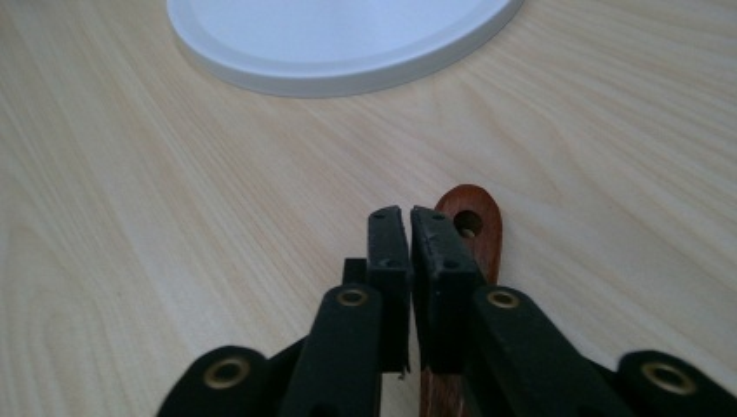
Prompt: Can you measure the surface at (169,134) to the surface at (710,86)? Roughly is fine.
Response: approximately 24 cm

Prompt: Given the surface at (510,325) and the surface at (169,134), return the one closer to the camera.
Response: the surface at (510,325)

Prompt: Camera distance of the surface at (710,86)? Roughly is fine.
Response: approximately 15 cm

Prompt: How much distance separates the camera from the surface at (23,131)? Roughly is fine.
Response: approximately 20 cm

